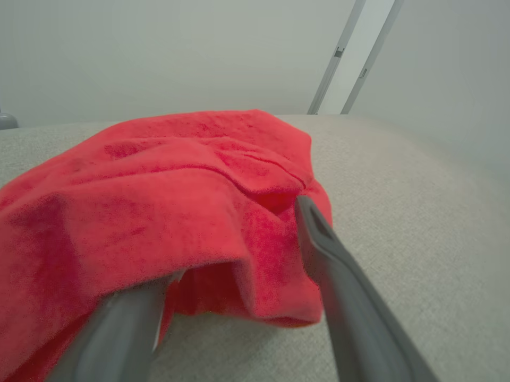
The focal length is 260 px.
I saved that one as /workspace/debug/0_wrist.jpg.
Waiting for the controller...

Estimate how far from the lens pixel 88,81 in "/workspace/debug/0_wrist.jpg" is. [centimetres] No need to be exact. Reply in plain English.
The camera's distance to pixel 88,81 in "/workspace/debug/0_wrist.jpg" comes out to 52cm.
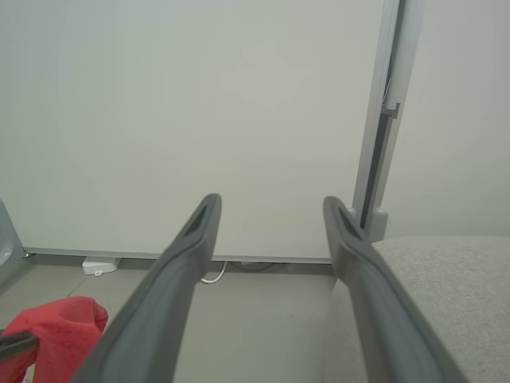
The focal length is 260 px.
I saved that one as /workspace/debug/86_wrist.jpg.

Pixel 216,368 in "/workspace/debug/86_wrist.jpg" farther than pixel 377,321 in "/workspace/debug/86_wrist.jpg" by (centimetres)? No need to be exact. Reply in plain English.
From the camera, pixel 216,368 in "/workspace/debug/86_wrist.jpg" is more distant than pixel 377,321 in "/workspace/debug/86_wrist.jpg" by 48cm.
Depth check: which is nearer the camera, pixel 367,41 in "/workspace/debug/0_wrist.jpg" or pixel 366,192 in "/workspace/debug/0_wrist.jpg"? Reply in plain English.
Of pixel 367,41 in "/workspace/debug/0_wrist.jpg" and pixel 366,192 in "/workspace/debug/0_wrist.jpg", the lower depth value goes to pixel 366,192 in "/workspace/debug/0_wrist.jpg".
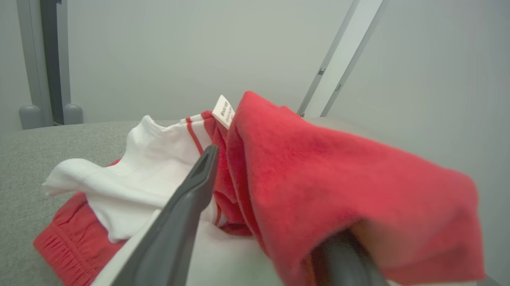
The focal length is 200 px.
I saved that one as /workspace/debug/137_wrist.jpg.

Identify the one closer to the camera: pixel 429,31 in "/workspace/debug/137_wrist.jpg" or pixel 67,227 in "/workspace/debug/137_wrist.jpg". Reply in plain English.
Between pixel 67,227 in "/workspace/debug/137_wrist.jpg" and pixel 429,31 in "/workspace/debug/137_wrist.jpg", the nearer to the camera turns out to be pixel 67,227 in "/workspace/debug/137_wrist.jpg".
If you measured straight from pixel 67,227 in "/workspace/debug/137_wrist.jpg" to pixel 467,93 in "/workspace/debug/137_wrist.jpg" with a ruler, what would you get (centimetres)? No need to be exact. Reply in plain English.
Measured in 3D, the distance from pixel 67,227 in "/workspace/debug/137_wrist.jpg" to pixel 467,93 in "/workspace/debug/137_wrist.jpg" is 111cm.
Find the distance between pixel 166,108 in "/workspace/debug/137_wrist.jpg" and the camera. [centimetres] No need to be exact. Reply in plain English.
Seen from the camera, pixel 166,108 in "/workspace/debug/137_wrist.jpg" lies at a depth of 64cm.
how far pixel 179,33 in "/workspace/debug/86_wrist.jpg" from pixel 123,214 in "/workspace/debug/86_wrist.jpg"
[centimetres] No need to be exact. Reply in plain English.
The actual distance between pixel 179,33 in "/workspace/debug/86_wrist.jpg" and pixel 123,214 in "/workspace/debug/86_wrist.jpg" is close to 47cm.
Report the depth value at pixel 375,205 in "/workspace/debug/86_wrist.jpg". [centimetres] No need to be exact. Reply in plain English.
Relative to the camera, pixel 375,205 in "/workspace/debug/86_wrist.jpg" sits at a depth of 64cm.
